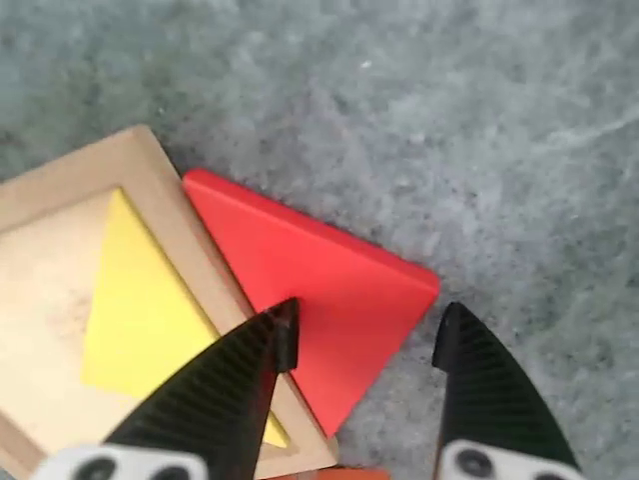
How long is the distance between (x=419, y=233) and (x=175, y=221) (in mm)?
62

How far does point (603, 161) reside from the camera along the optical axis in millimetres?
102

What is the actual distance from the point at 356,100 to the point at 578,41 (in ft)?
0.148

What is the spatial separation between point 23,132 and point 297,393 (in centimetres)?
10.5

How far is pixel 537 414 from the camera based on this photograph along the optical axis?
0.280 ft

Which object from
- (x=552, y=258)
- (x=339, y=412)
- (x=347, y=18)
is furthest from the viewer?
(x=339, y=412)

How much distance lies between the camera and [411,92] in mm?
97

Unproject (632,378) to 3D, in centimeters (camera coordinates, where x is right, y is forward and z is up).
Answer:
(9.3, 13.2, -4.2)

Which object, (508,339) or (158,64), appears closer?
(158,64)

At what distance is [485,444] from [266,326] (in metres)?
0.055

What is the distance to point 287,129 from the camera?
4.06 inches

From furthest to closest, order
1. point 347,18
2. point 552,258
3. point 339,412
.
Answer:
point 339,412 → point 552,258 → point 347,18

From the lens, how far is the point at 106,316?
13.7 cm

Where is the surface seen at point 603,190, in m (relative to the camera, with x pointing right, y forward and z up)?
(0.067, 0.105, 0.010)

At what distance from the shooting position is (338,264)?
118 millimetres

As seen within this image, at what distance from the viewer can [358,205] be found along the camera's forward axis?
0.366 feet

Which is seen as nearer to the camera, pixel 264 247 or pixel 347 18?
pixel 347 18

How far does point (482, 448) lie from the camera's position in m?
0.076

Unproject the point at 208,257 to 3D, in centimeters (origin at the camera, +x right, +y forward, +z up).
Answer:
(-2.8, 12.0, -0.6)

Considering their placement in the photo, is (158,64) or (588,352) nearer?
(158,64)

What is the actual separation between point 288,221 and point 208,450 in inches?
2.16

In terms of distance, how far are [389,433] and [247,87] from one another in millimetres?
119

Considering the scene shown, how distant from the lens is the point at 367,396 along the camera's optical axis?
14.5 cm
